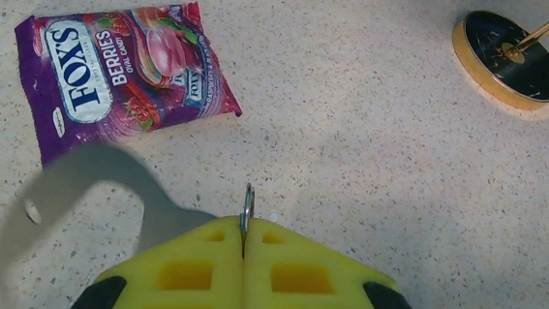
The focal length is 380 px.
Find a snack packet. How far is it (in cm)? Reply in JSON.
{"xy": [123, 74], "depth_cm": 29.7}
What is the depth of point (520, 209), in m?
0.389
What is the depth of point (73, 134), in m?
0.274
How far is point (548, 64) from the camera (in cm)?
51.4
